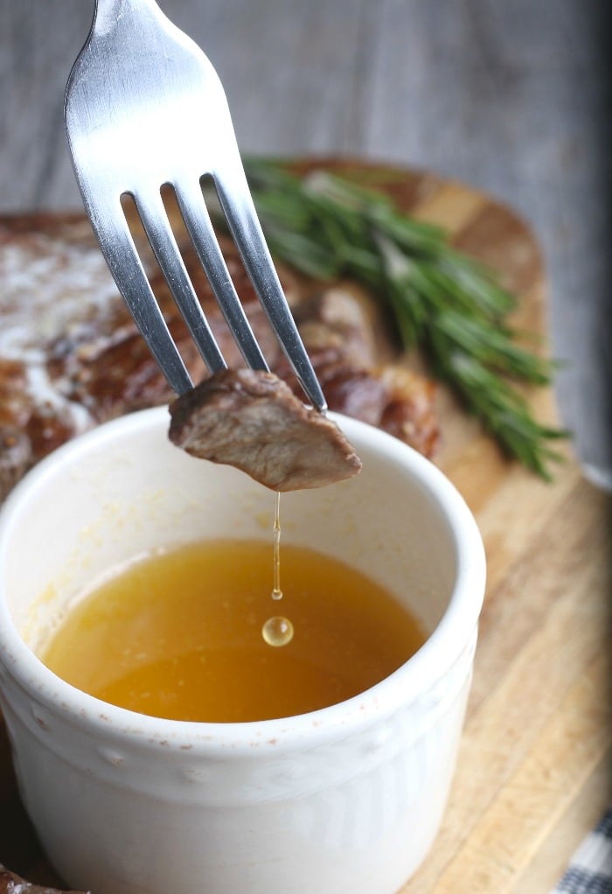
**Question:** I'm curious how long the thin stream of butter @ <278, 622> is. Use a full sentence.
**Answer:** The longest side of the thin stream of butter @ <278, 622> is approximately 26 mm.

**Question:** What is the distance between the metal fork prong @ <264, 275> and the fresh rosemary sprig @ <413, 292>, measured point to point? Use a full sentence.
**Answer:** Going straight from the metal fork prong @ <264, 275> to the fresh rosemary sprig @ <413, 292> covers 143 mm.

